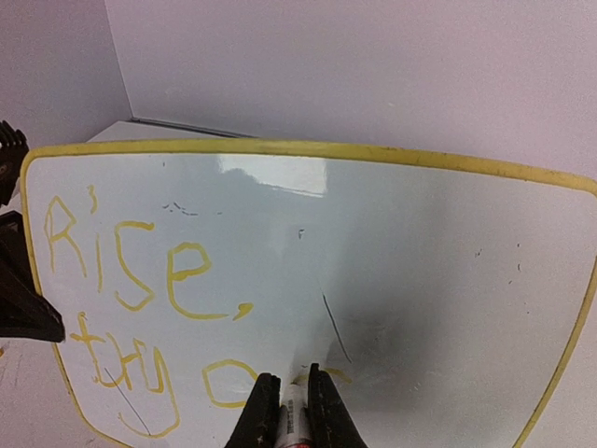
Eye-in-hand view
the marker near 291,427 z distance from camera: 0.068 metres
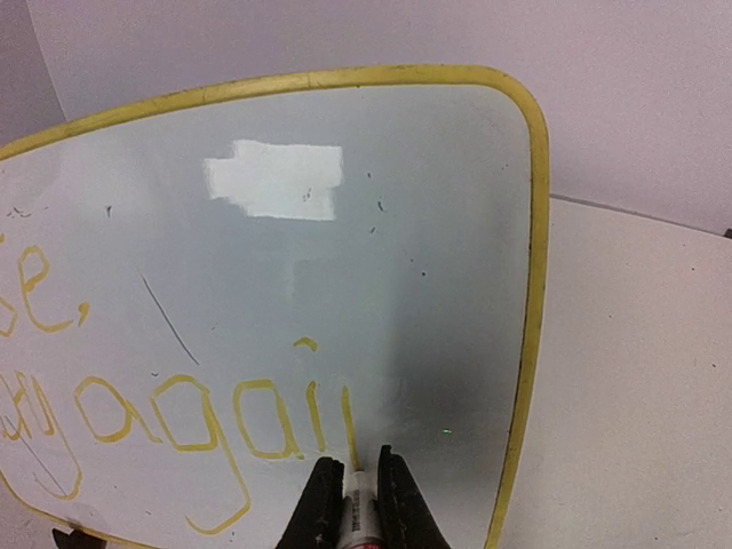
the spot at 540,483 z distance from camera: 0.197 metres
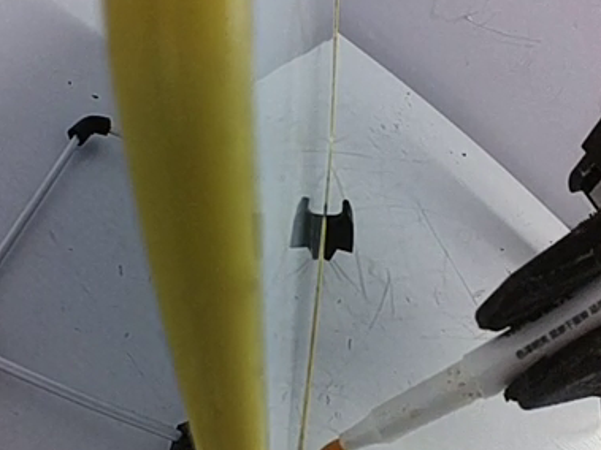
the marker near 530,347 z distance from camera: 0.092 metres
